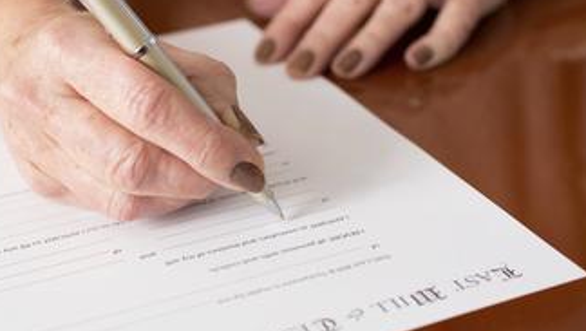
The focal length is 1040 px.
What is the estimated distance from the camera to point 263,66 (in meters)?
0.66

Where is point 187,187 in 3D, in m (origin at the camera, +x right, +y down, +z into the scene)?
(-0.05, 0.01, 0.47)

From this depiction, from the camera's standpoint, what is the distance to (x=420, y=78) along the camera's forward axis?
64 cm

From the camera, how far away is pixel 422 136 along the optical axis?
1.83 feet

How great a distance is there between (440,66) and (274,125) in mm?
135

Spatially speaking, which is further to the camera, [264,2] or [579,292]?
[264,2]

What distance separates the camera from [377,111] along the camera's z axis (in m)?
0.59

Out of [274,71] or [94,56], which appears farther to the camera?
[274,71]

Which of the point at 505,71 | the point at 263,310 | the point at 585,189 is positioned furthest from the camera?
the point at 505,71

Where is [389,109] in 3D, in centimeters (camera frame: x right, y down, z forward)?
(6, -3, 59)

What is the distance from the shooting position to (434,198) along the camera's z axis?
19.3 inches

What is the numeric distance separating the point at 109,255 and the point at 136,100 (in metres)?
0.07

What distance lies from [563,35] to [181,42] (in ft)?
0.83

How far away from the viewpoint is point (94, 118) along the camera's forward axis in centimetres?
47

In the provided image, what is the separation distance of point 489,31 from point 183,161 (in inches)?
12.2

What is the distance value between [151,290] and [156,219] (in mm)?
64

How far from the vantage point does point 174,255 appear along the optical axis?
45 cm

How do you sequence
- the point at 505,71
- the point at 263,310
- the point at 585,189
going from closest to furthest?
the point at 263,310 < the point at 585,189 < the point at 505,71

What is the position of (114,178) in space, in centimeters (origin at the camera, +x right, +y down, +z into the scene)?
(-8, 1, 46)

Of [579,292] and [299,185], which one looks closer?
[579,292]

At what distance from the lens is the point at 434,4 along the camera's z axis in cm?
71

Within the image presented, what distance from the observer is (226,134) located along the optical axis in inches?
18.2

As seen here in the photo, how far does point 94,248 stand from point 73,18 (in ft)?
0.39
